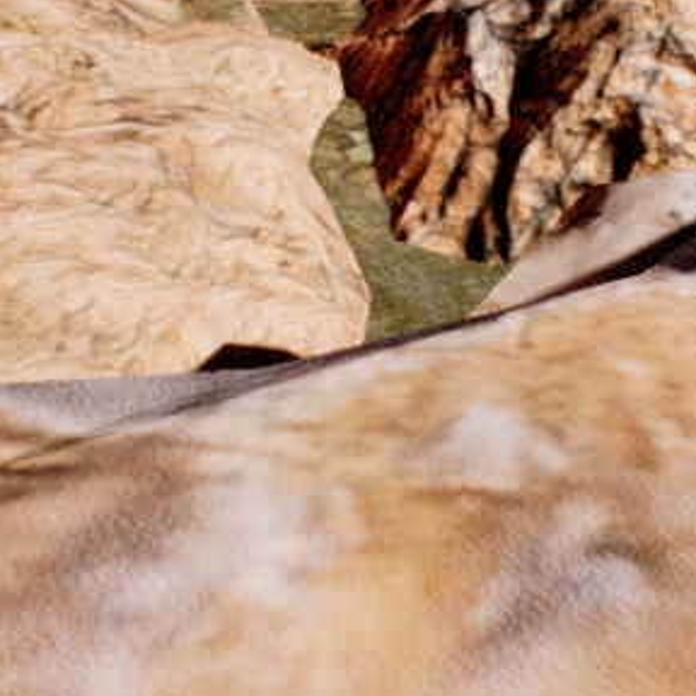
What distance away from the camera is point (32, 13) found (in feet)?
81.2

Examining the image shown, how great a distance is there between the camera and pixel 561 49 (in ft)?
61.5

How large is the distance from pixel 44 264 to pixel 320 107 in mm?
10682

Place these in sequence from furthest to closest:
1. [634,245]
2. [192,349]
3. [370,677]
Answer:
[192,349]
[634,245]
[370,677]

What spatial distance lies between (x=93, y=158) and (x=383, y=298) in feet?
20.0

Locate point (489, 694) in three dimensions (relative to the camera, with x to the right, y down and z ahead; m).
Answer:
(0.47, 1.07, 2.56)

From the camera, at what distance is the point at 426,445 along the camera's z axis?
368 cm

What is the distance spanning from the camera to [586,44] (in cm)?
1816

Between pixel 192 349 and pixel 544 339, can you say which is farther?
pixel 192 349

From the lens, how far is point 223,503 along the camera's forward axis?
11.2ft

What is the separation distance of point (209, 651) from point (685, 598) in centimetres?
166

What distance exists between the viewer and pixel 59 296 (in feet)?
41.8

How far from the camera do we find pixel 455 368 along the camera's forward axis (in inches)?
166

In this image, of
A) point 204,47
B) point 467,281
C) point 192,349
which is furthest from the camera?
point 204,47

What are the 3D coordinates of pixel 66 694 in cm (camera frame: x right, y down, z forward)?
(-82, 103, 276)

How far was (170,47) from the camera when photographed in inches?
902

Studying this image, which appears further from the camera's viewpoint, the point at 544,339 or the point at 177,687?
the point at 544,339

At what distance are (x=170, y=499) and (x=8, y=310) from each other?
9.76 m

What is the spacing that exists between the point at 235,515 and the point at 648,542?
65.1 inches

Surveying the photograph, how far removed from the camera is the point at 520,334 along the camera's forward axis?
4.52 meters

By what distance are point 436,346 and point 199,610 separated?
1988mm

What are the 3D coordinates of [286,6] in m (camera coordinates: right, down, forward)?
(-2.88, -16.62, 36.76)
